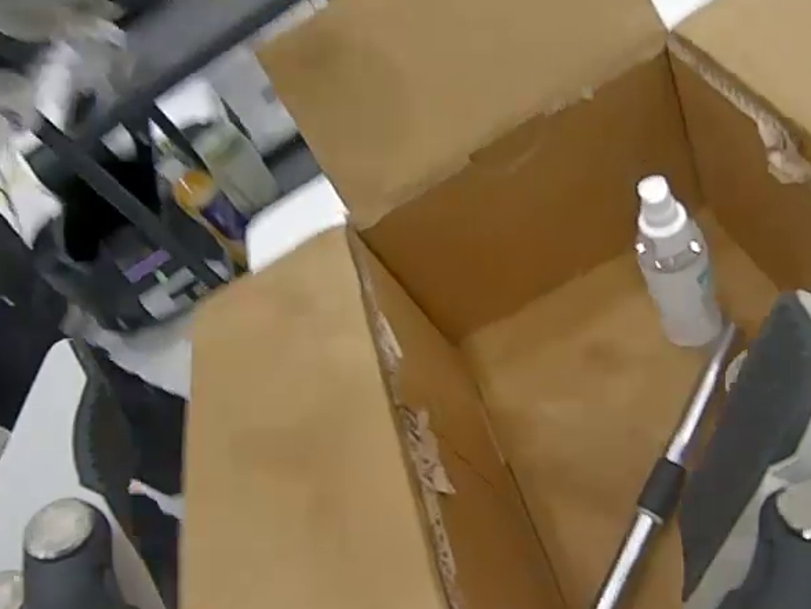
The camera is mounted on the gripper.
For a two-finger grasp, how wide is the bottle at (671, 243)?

3.9 cm

